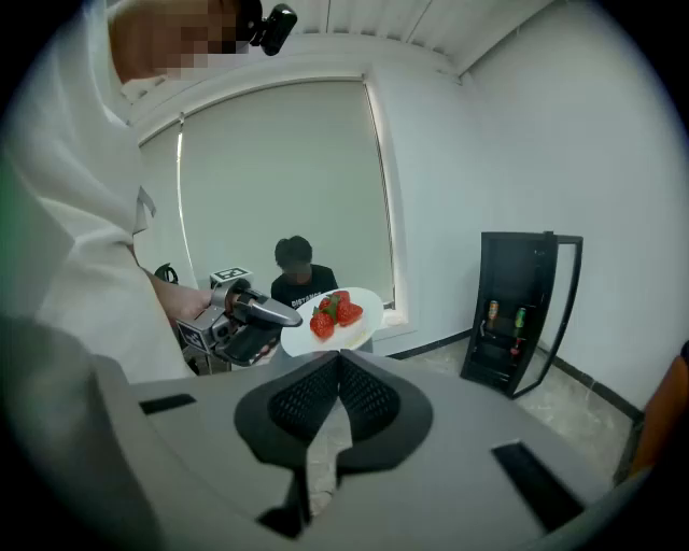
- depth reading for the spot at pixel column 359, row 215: 123.2 cm.
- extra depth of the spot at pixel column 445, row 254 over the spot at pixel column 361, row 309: 95.4 cm.
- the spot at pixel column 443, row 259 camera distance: 116.0 cm.
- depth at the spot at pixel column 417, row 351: 133.7 cm.
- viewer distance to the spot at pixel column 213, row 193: 106.5 cm.
